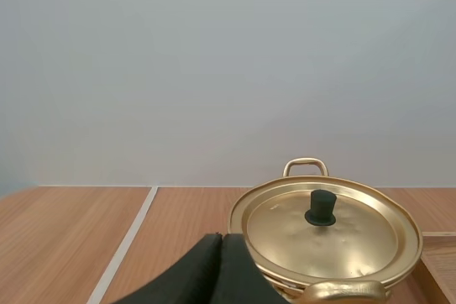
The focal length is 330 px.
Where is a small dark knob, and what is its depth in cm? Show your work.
Pixel: (319, 216)
Edges: (320, 225), (321, 190)
Size in pixels = √((321 - 320)² + (225 - 190)²) = 35 px
True size ≈ 3.1 cm
Depth = focal length · true size / size in pixels = 330 · 3.1 / 35 = 29.2 cm
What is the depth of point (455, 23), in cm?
41.7
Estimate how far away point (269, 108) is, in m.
0.46
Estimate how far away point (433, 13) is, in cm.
41.1
